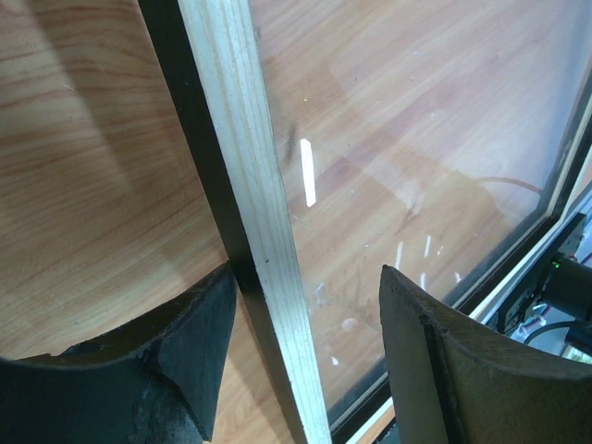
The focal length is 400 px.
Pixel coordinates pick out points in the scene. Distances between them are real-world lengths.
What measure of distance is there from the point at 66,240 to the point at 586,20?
381 mm

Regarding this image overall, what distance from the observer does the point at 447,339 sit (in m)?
0.08

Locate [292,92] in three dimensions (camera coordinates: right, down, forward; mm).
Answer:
(-1, -51, 157)

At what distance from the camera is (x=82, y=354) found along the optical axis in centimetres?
6.9

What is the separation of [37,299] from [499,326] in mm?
466

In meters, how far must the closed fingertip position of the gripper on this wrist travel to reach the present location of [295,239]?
0.04

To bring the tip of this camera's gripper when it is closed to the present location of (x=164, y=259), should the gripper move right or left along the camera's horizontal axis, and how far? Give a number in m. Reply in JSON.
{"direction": "left", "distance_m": 0.053}

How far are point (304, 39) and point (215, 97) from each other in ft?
0.22

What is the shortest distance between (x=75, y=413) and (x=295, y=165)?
0.13m

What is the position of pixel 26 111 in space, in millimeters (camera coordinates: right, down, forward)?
(-71, -29, 108)

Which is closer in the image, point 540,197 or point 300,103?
point 300,103

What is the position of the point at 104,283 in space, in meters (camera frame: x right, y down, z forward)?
(-0.065, 0.021, 0.139)

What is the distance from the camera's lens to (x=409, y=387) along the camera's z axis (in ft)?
0.34

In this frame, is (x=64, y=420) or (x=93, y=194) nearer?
(x=64, y=420)

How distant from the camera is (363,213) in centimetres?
21.4

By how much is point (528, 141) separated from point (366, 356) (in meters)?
0.21

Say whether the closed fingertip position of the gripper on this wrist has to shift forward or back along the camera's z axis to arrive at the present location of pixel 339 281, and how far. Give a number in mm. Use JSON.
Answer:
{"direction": "forward", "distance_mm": 73}

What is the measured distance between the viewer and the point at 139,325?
0.09 meters

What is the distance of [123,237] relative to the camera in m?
0.14

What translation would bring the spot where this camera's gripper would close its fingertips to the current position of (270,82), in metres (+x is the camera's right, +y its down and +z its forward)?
(-0.014, -0.071, 0.001)

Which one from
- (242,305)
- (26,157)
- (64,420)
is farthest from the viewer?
(242,305)

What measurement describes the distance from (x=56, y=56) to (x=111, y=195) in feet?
0.14

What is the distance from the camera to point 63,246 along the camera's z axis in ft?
0.41

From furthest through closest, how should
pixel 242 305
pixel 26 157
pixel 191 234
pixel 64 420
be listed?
pixel 242 305 > pixel 191 234 > pixel 26 157 > pixel 64 420

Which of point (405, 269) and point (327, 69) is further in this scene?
point (405, 269)

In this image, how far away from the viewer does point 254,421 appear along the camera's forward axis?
0.22 m

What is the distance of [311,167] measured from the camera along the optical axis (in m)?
0.18
